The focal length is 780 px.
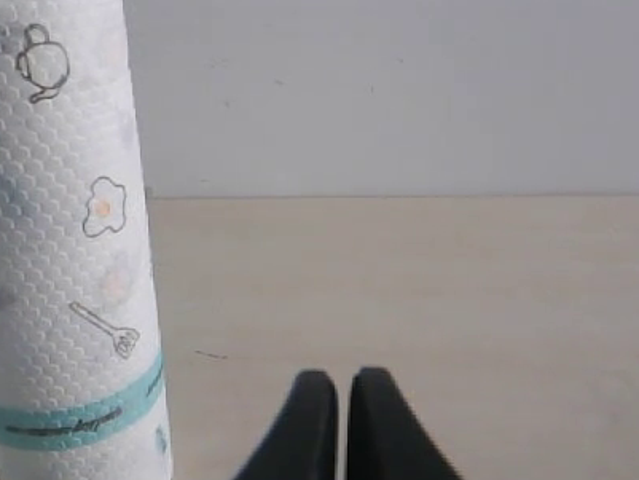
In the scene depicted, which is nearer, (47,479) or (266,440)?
(266,440)

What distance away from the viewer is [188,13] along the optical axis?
25.37 inches

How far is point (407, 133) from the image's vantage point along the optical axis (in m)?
0.682

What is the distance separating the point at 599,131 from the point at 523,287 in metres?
0.190

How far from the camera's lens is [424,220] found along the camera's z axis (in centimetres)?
67.1

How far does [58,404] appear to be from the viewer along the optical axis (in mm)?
339

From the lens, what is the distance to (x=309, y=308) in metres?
0.554

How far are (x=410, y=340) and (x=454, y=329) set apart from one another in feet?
0.107

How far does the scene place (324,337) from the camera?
0.521m

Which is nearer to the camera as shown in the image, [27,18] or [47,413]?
[27,18]

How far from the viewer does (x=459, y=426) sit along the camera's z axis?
0.437 metres

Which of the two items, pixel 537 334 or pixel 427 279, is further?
pixel 427 279

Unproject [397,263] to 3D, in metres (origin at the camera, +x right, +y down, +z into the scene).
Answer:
(0.060, 0.018, 0.605)

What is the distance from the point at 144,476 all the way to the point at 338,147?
383mm

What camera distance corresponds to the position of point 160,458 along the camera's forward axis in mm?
389

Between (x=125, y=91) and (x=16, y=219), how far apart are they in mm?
64

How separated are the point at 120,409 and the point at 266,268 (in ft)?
0.868

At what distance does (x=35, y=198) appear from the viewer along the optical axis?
297 mm

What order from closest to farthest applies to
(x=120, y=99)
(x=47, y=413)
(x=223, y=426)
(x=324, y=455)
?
(x=324, y=455) → (x=120, y=99) → (x=47, y=413) → (x=223, y=426)

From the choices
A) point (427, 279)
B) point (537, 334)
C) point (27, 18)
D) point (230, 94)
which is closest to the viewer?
point (27, 18)

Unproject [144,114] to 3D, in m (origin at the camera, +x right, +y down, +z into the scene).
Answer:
(-0.153, -0.110, 0.692)

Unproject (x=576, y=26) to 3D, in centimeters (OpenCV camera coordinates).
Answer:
(20.8, -17.3, 62.6)
